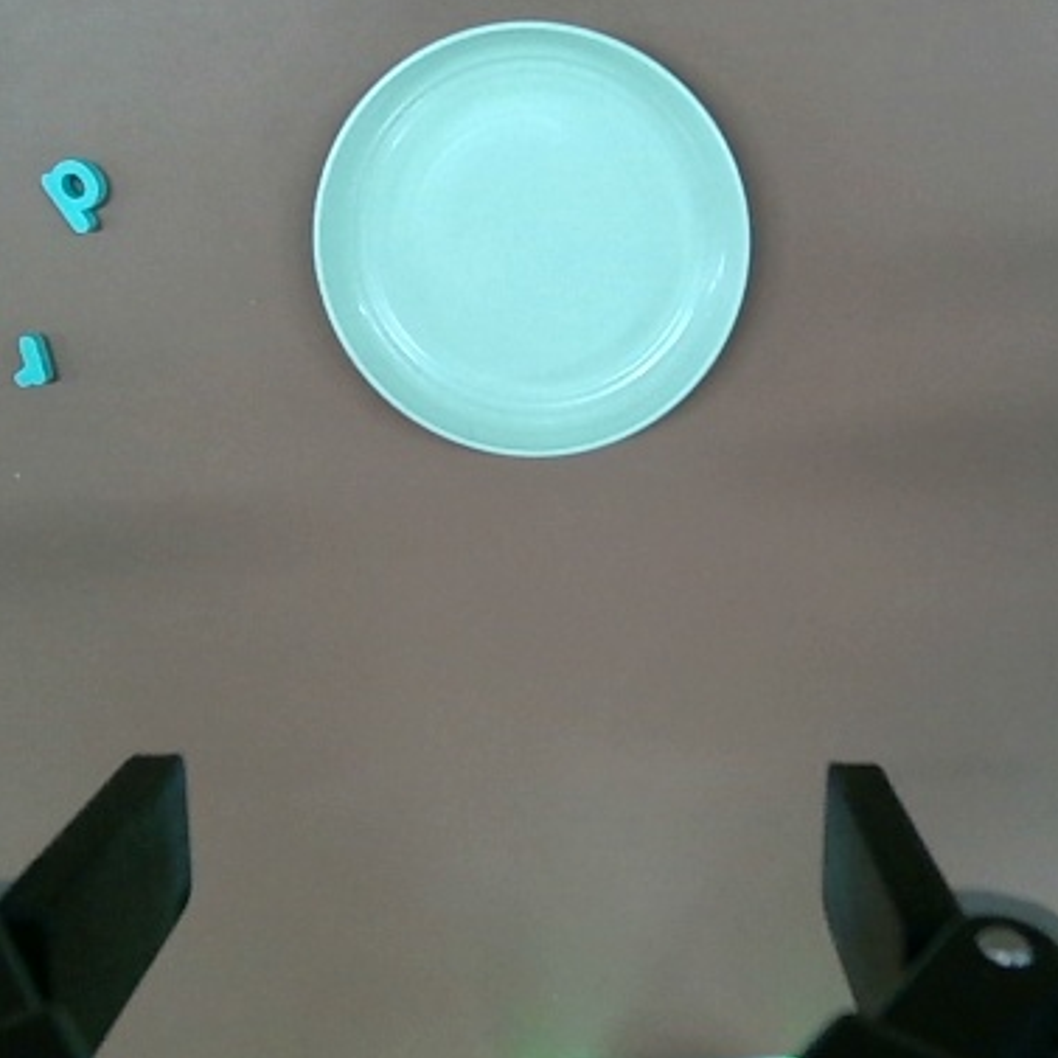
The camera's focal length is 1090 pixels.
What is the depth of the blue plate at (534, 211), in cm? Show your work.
Real span: about 19.9 cm
Edge pixels: (531, 23), (531, 456)
Apparent span = 456 - 23 = 433 px
Depth = focal length * real span / apparent span = 1090 * 19.9 / 433 = 50.1 cm
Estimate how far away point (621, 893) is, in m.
0.62
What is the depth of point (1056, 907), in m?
0.62
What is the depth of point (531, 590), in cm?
57.0
